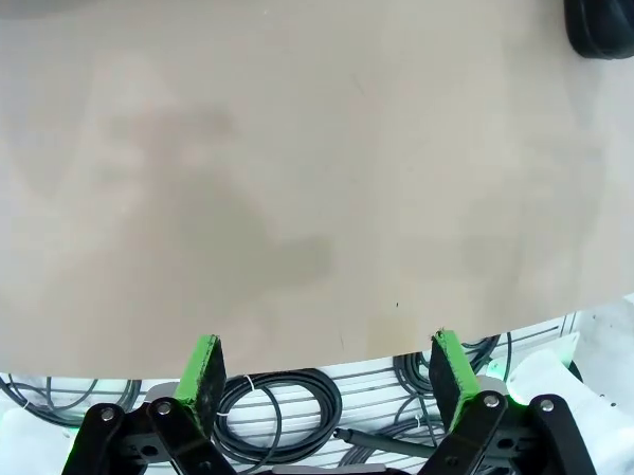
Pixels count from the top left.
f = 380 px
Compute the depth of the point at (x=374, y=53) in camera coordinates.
Around 25.8 cm.
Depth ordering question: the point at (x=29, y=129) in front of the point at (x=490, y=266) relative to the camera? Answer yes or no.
Yes
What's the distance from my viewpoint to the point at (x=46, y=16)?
Looks like 19.3 cm.
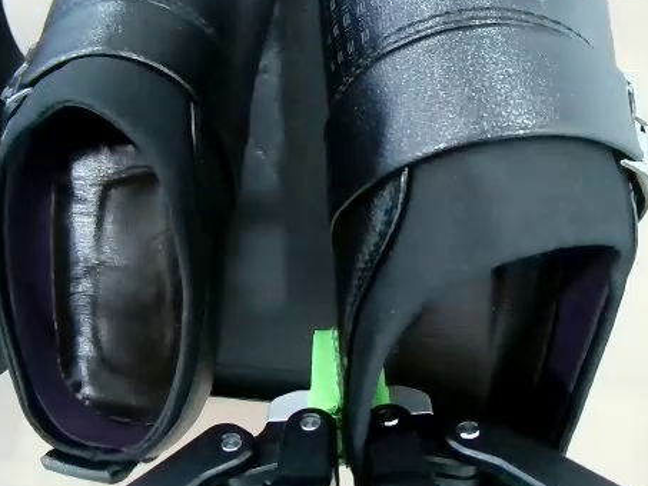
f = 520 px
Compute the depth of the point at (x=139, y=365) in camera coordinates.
Around 17.5 cm.
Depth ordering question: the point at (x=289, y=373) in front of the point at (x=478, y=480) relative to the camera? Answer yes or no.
No
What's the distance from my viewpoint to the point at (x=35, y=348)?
Looks like 15.1 cm.
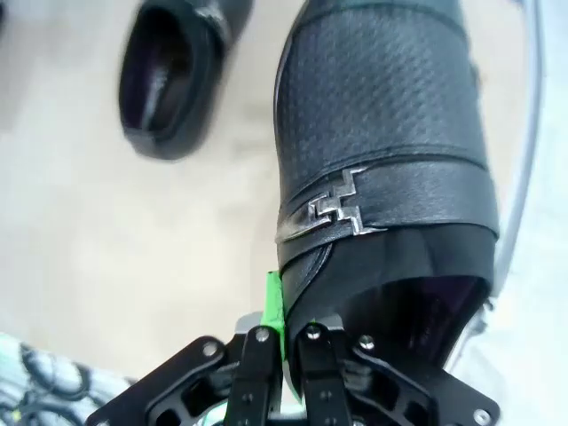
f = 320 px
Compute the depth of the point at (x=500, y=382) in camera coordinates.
Around 102.4 cm.
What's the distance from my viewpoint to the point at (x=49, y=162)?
Looks like 29.2 cm.
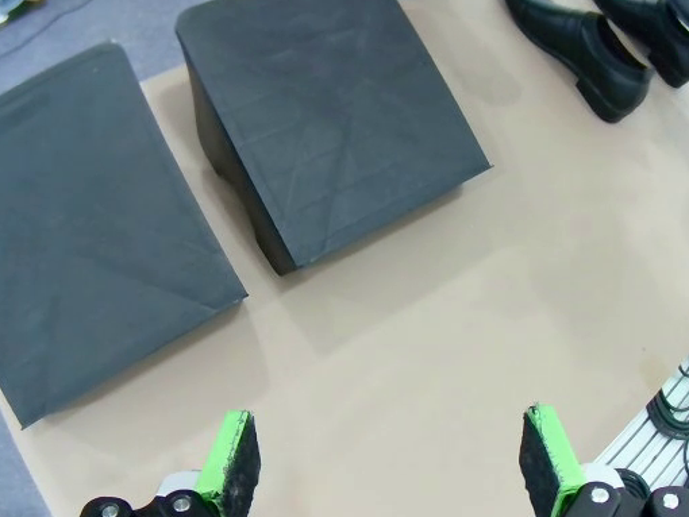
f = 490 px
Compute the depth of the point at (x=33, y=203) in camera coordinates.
Around 32.5 cm.
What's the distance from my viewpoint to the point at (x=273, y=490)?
Looks like 37.7 cm.
